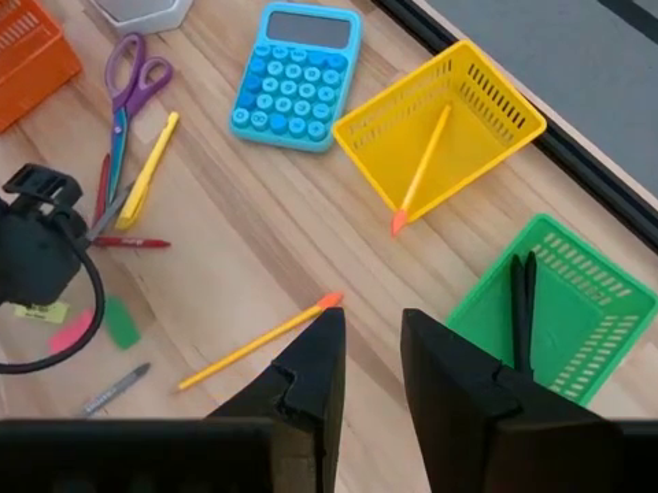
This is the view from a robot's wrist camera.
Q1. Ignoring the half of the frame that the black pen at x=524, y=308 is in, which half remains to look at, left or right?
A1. Left.

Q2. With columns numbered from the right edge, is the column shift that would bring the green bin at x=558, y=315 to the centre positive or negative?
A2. Positive.

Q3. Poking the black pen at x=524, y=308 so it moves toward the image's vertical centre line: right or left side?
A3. Right.

